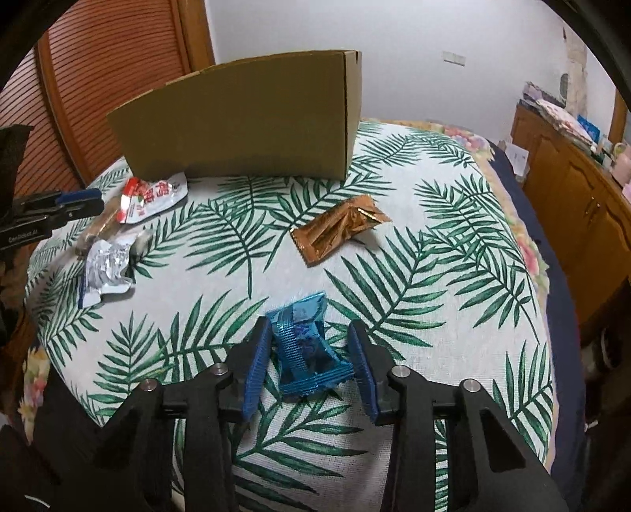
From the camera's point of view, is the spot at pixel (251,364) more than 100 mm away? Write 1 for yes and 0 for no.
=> 0
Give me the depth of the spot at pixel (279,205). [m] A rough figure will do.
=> 0.21
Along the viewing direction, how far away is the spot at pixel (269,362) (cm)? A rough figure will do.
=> 12
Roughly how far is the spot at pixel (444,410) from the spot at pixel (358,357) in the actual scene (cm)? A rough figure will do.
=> 4
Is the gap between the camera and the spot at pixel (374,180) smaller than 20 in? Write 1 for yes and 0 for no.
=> 1
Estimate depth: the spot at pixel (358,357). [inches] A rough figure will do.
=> 4
